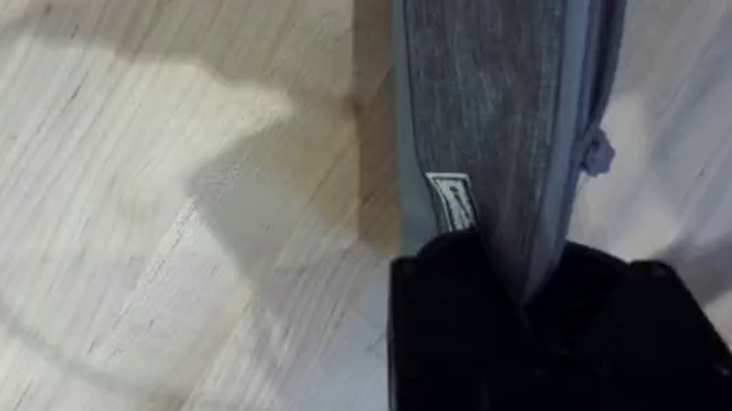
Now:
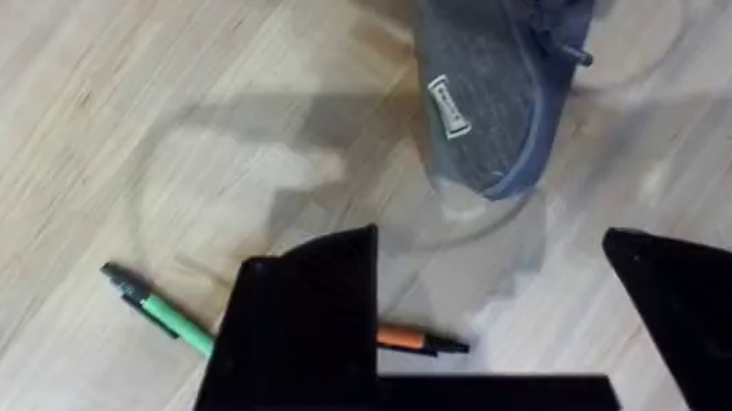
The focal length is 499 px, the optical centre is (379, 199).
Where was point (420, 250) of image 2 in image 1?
hidden
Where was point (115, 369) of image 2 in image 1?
out of view
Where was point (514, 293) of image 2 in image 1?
hidden
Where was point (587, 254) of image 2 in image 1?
hidden
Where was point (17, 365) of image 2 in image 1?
out of view
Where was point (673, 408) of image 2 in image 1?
out of view
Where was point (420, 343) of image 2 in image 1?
out of view
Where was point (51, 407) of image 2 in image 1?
out of view
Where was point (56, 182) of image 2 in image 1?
out of view
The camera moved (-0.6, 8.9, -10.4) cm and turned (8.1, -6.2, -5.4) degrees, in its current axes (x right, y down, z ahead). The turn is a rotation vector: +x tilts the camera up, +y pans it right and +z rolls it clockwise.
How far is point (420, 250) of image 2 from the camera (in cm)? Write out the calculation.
Same point in image 1: hidden, so can't triangulate
Estimated depth ≈ 34.3 cm
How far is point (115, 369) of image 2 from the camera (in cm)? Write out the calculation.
Same point in image 1: out of view, so can't triangulate
Estimated depth ≈ 32.0 cm
